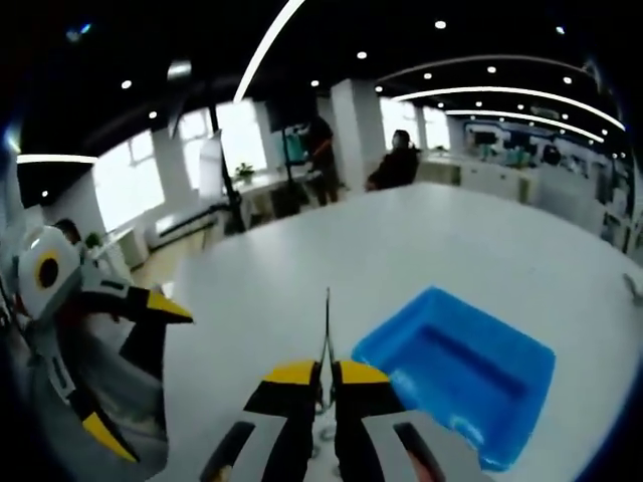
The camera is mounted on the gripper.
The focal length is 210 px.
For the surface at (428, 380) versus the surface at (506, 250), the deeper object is the surface at (506, 250).
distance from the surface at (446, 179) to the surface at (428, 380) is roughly 3.86 m
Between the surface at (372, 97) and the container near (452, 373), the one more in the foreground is the container near (452, 373).
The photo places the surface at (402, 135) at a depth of 1.60 m.
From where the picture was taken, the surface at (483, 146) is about 3.49 m away.
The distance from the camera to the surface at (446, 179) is 3.11 m.
